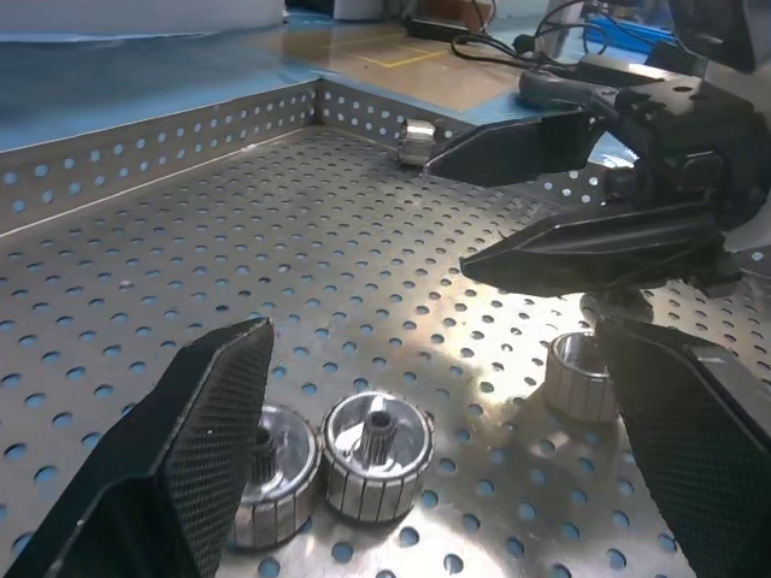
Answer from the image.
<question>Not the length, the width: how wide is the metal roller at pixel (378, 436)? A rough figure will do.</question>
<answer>33 millimetres.</answer>
